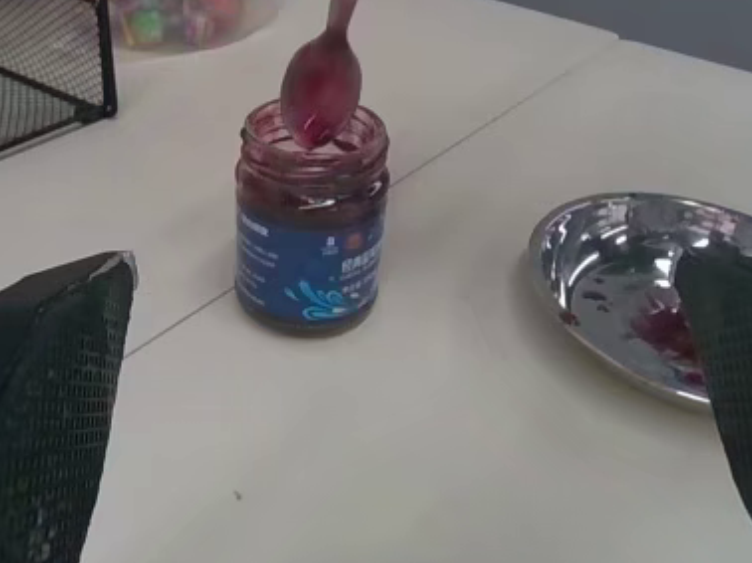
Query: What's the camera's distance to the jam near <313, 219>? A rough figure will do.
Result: 27 cm
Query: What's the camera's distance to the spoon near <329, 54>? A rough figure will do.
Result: 27 cm
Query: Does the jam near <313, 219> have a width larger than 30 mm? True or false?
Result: True
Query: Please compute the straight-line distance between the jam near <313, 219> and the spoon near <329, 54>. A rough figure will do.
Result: 6 cm
